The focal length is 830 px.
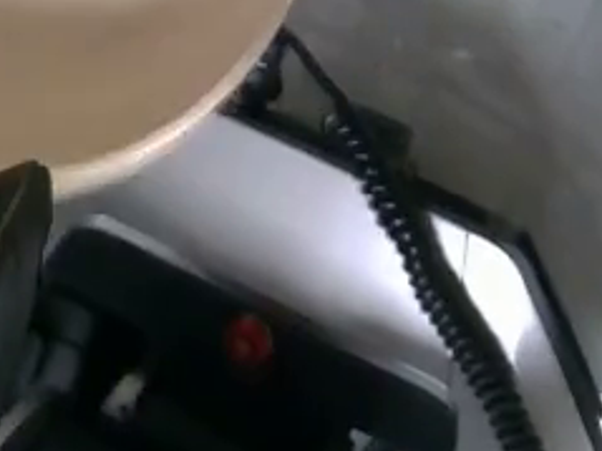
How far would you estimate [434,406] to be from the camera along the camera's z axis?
1.616ft

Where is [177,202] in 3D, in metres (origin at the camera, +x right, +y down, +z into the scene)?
(-0.074, -0.014, 0.500)

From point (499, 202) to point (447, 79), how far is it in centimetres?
11.1

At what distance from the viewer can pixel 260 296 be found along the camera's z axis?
50.7cm

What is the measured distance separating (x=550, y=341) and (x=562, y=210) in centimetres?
22.6

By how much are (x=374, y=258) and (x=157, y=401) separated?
185 mm

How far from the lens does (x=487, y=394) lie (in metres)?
0.447

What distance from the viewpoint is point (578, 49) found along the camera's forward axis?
0.635 meters

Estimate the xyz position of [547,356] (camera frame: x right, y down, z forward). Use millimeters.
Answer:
(140, 74, 469)

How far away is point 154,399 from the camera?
54.7 cm

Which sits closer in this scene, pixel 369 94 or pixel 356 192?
pixel 356 192

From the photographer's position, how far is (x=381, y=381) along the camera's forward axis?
1.634 feet

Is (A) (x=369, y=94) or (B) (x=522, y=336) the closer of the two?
(B) (x=522, y=336)

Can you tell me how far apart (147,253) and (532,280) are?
233 millimetres

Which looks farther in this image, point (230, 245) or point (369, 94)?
point (369, 94)

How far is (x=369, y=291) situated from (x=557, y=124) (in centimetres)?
26.8

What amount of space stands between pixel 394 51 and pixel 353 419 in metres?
0.312

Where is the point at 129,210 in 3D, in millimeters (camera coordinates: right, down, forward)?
(-106, -10, 514)

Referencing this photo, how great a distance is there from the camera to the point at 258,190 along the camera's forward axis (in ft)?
1.572

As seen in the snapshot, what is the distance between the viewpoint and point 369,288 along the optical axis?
47.7 centimetres

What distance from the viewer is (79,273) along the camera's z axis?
53.1 cm
